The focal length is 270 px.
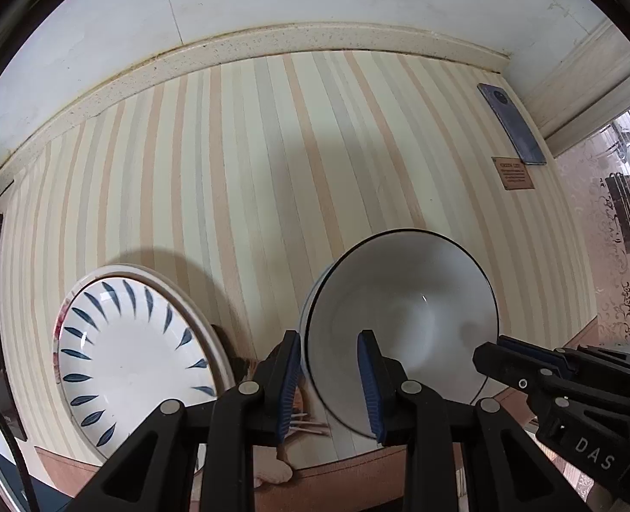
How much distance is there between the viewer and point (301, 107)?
25.7 cm

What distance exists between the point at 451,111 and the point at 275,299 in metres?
0.319

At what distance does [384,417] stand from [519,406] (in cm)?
30.1

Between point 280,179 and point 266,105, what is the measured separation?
0.099m

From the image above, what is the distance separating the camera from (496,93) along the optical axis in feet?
0.961

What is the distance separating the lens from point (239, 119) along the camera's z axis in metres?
0.249

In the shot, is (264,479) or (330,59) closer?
(264,479)

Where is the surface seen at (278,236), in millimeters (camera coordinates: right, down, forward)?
(-32, -17, 228)

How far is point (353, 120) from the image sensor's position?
0.847 ft

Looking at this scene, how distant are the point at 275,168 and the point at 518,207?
29.7 cm

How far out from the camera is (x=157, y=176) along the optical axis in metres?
0.230

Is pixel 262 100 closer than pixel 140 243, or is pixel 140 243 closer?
pixel 140 243

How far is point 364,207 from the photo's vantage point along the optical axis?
239 millimetres

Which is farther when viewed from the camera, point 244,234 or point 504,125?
point 504,125

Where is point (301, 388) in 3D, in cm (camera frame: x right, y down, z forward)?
(-1.2, 11.1, 20.0)

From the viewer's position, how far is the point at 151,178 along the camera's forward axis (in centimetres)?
23.0

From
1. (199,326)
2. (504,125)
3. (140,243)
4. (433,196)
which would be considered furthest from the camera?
(504,125)

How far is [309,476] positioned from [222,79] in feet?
1.455

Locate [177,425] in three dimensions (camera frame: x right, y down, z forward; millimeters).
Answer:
(-39, 46, 54)

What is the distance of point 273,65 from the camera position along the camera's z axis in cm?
26.9

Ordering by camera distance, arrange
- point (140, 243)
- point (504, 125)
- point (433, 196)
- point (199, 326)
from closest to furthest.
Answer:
1. point (199, 326)
2. point (140, 243)
3. point (433, 196)
4. point (504, 125)

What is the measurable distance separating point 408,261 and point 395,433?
102 millimetres

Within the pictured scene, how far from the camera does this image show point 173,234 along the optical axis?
0.220 meters
